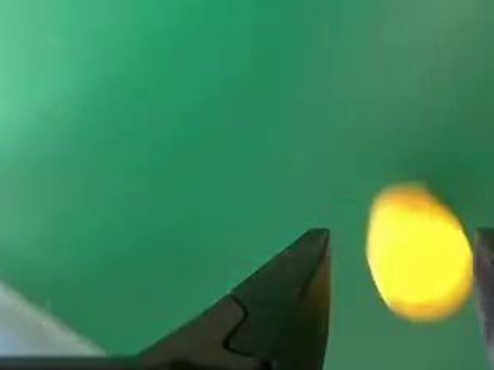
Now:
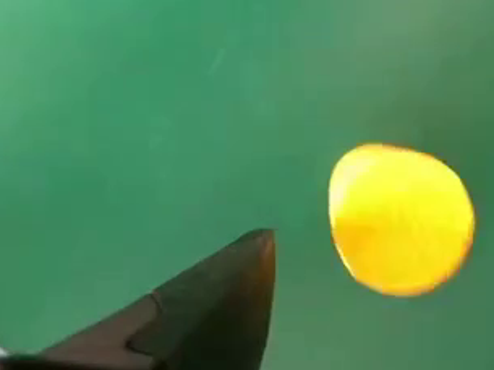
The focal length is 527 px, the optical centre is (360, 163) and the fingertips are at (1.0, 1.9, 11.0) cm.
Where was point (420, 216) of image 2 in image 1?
[431, 252]
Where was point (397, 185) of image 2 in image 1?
[413, 224]
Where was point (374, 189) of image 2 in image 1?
[397, 226]
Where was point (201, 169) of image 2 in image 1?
[270, 220]
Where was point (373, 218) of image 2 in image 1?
[397, 253]
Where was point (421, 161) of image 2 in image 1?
[430, 201]
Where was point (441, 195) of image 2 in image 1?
[445, 233]
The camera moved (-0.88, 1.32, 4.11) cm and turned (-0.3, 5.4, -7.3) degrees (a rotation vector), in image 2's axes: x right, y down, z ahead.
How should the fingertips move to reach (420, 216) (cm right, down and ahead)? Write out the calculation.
In image 1: (431, 252)
Lens distortion: small
Without the rotation = (431, 252) rotated by (0.3, -5.4, 7.3) degrees = (369, 254)
Disparity in x = 369 - 420 = -51 px
Pixels from centre = 369 - 360 = 9 px
Depth = (focal length * move right - pixels from centre * move ahead) / disparity = (527 * (-0.88) - 9 * 4.11) / (-51) = (-463.76 - 36.99) / (-51) = -500.75 / (-51) = 9.8 cm
Right of the camera = (x - centre x) * depth / focal length = (420 - 360) * 9.8 / 527 = 1.1 cm
Down from the camera = (y - centre y) * depth / focal length = (216 - 163) * 9.8 / 527 = 1.0 cm
Offset = (right, down, depth) - fingertips = (1.1, 1.0, 9.8) - (1.0, 1.9, 11.0) = (0.1, -0.9, -1.2) cm
Would closing now pinch that exact spot? maybe
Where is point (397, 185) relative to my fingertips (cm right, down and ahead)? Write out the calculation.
In image 1: (413, 224)
Lens distortion: small
Without the rotation = (413, 224) rotated by (0.3, -5.4, 7.3) degrees = (355, 224)
Disparity in x = 355 - 397 = -42 px
Pixels from centre = 355 - 360 = -5 px
Depth = (focal length * move right - pixels from centre * move ahead) / disparity = (527 * (-0.88) - (-5) * 4.11) / (-42) = (-463.76 - (-20.55)) / (-42) = -443.21 / (-42) = 10.6 cm
Right of the camera = (x - centre x) * depth / focal length = (397 - 360) * 10.6 / 527 = 0.7 cm
Down from the camera = (y - centre y) * depth / focal length = (185 - 163) * 10.6 / 527 = 0.4 cm
Offset = (right, down, depth) - fingertips = (0.7, 0.4, 10.6) - (1.0, 1.9, 11.0) = (-0.3, -1.5, -0.4) cm
Would closing now pinch that exact spot? maybe
